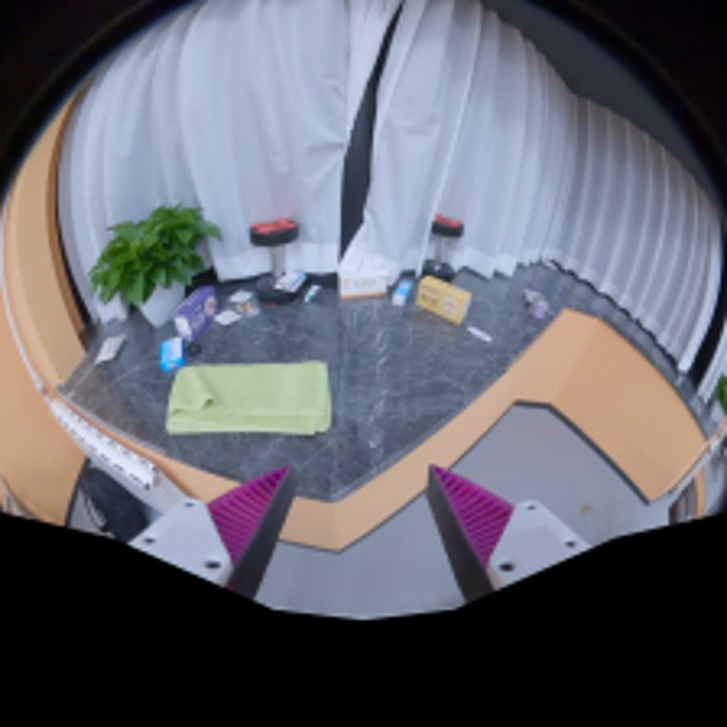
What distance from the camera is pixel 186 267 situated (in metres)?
0.716

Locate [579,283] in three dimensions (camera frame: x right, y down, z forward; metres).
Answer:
(1.514, -0.551, 1.503)

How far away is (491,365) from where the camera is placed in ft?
2.561

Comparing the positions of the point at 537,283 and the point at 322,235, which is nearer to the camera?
the point at 322,235

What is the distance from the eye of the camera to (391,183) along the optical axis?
2.548 feet

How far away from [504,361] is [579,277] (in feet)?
5.072

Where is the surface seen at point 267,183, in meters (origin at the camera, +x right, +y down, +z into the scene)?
(-0.296, -0.551, 0.710)

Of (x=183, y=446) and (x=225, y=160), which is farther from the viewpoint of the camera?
(x=225, y=160)

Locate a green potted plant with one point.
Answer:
(150, 254)

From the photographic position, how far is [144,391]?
596 mm

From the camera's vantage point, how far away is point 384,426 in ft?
1.974

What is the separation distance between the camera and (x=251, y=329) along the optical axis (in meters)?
0.814

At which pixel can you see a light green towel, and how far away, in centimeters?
(251,397), 60.3 centimeters

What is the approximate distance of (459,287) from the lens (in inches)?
44.51

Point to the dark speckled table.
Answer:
(391, 374)

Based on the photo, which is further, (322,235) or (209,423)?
(322,235)

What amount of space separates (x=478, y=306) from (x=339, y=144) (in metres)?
0.769

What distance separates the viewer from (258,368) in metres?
0.669

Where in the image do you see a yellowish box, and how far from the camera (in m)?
(443, 300), 0.906 m

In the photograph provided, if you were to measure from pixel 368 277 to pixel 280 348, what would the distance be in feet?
1.336

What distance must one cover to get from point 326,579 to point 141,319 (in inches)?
47.61
